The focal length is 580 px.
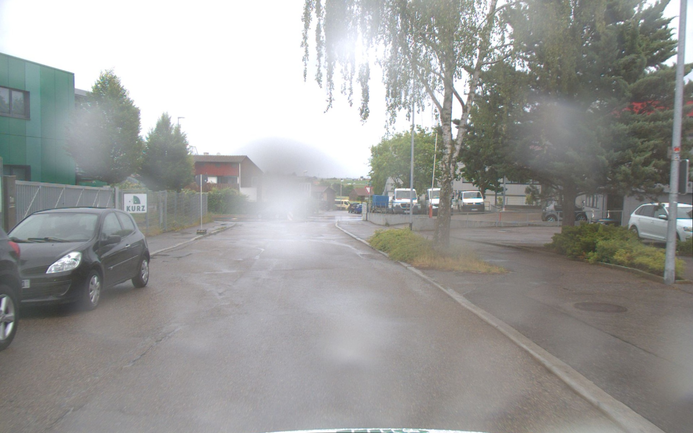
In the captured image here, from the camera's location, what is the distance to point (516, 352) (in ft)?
20.8

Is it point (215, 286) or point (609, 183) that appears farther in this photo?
point (609, 183)

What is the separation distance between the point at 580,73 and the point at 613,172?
2803 mm

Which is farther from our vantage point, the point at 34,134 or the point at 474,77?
the point at 34,134

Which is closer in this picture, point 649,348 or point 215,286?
point 649,348

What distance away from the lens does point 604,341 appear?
6572 mm

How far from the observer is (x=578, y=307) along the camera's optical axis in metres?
8.62

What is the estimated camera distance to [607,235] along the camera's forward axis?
1421 cm

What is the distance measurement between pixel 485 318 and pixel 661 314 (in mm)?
2429

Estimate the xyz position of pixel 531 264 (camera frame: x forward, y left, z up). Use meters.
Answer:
(13.79, -4.25, -1.16)

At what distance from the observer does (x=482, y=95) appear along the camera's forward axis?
18.1 metres

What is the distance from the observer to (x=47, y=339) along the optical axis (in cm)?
688

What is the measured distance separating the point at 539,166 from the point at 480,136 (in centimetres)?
241

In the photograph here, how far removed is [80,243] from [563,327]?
689cm

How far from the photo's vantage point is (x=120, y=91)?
3369 cm

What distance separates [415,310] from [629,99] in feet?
30.7

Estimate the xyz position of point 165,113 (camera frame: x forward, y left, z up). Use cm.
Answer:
(4409, 1416, 721)

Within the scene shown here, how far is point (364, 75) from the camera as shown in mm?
15238

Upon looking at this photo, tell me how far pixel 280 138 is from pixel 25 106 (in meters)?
31.1

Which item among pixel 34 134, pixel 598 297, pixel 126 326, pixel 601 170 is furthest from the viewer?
pixel 34 134

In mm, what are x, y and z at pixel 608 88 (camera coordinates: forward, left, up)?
(15444, -6791, 3143)

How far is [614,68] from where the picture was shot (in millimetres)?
14988

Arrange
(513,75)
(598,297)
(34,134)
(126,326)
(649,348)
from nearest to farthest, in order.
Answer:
(649,348) → (126,326) → (598,297) → (513,75) → (34,134)
